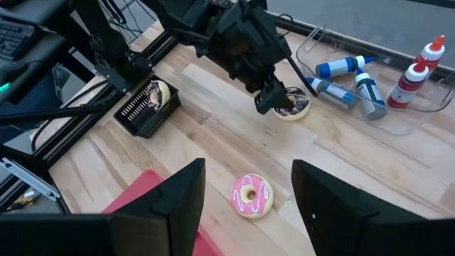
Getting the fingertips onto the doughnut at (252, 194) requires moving 1 inch to the right, 9 inches down and 11 inches forward.
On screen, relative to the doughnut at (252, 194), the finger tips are higher.
